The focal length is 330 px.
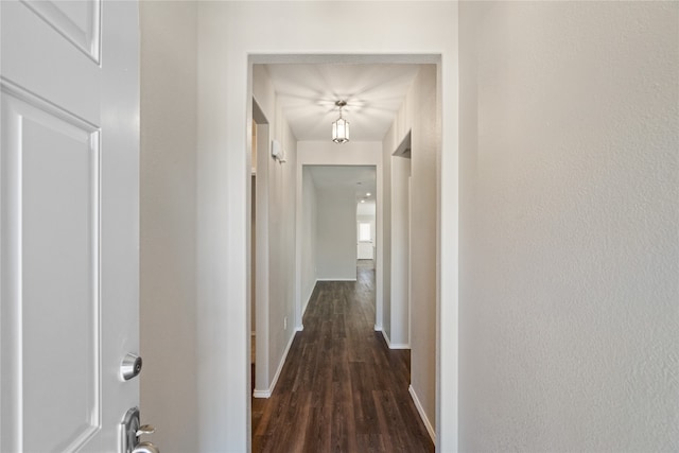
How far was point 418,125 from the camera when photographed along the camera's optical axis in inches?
104

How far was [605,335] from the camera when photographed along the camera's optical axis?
2.42ft

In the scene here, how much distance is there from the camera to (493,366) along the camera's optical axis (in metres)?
1.25

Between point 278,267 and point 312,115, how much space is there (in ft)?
5.47

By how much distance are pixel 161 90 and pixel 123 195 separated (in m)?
0.75

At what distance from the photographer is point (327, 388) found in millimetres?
2887

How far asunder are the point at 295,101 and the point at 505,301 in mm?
2738

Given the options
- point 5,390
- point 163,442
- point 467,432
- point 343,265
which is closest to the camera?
point 5,390

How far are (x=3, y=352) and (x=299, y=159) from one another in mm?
4335

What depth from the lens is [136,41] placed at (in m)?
0.79

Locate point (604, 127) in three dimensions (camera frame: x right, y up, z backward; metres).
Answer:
(0.59, 0.22, -0.74)

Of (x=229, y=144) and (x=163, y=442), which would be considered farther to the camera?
(x=229, y=144)

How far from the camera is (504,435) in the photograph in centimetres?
116

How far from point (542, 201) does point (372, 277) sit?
9.37 meters

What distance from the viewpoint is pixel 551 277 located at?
920 mm

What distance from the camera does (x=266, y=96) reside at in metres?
2.71

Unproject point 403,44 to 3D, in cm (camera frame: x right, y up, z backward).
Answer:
(32, 91, -166)

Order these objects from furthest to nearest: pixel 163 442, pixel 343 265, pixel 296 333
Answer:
pixel 343 265 > pixel 296 333 > pixel 163 442

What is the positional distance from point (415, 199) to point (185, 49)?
6.74 feet

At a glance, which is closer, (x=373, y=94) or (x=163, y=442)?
(x=163, y=442)

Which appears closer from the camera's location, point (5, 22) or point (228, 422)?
point (5, 22)

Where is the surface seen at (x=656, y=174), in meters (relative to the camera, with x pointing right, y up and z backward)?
(0.59, 0.10, -0.62)

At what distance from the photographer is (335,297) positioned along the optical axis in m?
6.96
